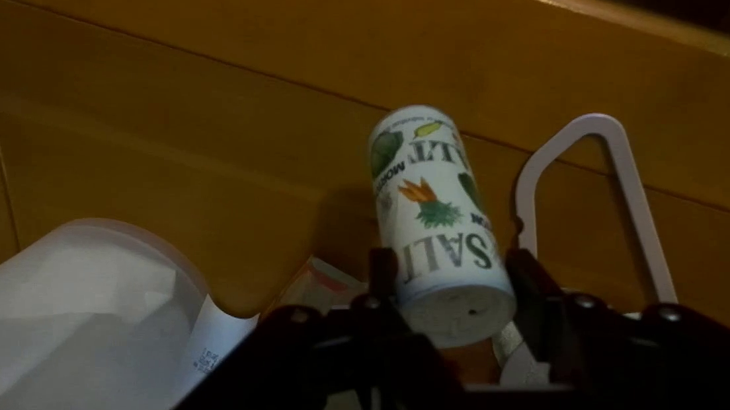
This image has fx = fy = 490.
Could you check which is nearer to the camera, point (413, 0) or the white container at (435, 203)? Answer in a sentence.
Measured from the camera, the closer of point (413, 0) and the white container at (435, 203) is the white container at (435, 203).
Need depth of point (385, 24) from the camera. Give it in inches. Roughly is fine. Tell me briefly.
Point (385, 24) has a depth from the camera of 11 inches.
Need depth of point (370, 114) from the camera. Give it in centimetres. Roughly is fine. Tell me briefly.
The range from the camera to point (370, 114) is 30 centimetres.
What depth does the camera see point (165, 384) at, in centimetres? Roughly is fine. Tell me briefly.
In camera coordinates, point (165, 384) has a depth of 33 centimetres.
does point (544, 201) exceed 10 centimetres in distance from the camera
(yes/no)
yes
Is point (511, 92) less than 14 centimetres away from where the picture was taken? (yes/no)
no
